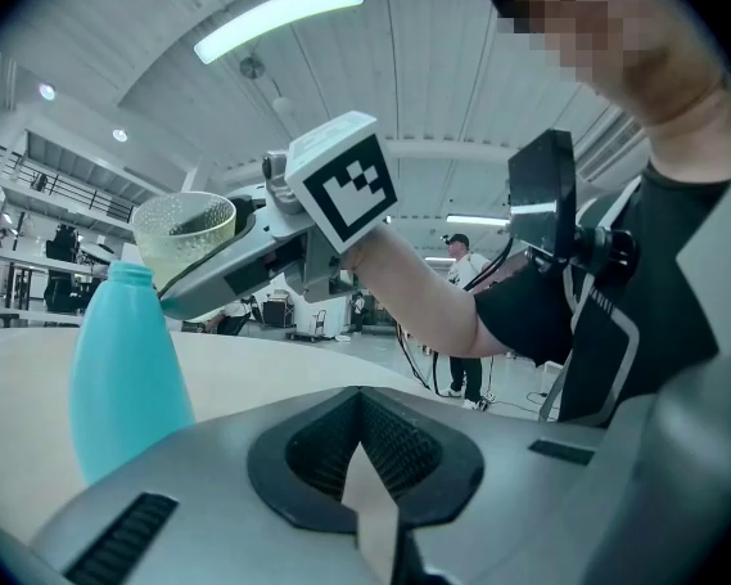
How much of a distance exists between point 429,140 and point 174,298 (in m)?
2.71

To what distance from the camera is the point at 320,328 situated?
191.59 inches

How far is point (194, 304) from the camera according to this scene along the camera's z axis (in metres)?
0.09

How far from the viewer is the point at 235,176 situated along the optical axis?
2.27 meters

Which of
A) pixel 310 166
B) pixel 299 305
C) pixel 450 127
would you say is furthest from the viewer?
pixel 299 305

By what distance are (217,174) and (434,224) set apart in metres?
4.16

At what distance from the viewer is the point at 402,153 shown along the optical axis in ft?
6.59

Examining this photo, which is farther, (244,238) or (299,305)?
(299,305)

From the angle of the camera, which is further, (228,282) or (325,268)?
(325,268)

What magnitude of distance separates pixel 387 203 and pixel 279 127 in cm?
265.9

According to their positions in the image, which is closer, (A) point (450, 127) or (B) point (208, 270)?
(B) point (208, 270)

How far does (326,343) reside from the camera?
15.191 feet

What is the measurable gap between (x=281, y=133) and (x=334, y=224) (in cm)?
270.5

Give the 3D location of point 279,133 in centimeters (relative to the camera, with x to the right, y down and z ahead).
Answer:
(-100.1, -191.7, 180.2)

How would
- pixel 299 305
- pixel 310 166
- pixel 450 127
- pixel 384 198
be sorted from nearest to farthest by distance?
pixel 310 166 → pixel 384 198 → pixel 450 127 → pixel 299 305

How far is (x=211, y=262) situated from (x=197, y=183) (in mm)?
3142

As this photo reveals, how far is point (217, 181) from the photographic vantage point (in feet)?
7.48

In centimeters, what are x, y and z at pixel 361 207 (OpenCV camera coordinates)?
(-0.2, -5.1, 11.2)

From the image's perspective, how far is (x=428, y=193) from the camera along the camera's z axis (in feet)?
9.83

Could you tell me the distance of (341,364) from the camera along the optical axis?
424 mm

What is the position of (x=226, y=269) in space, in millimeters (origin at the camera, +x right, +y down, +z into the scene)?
(-78, -13, 94)

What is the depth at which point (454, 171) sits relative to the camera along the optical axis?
94.33 inches
